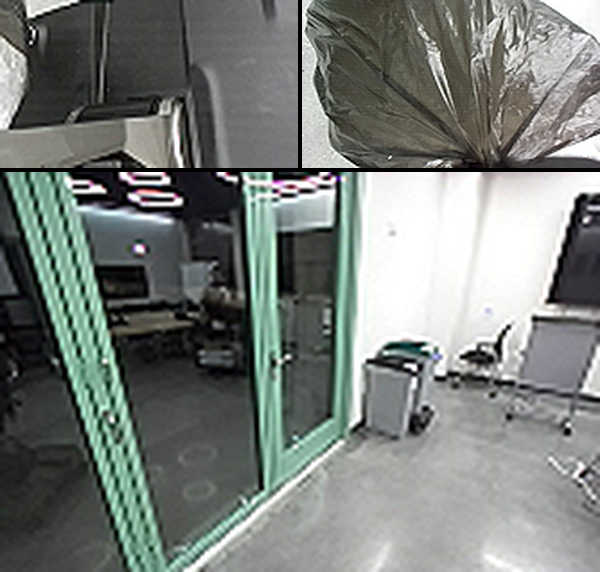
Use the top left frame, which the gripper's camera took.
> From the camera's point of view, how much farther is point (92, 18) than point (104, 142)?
30.8 cm
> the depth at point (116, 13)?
55.2 cm
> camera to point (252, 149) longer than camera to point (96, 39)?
No
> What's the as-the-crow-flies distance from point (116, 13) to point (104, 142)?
37.3 cm
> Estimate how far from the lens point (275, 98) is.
39.4 cm
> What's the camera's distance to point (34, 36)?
58.3 cm
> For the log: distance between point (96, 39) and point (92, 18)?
4.5 cm
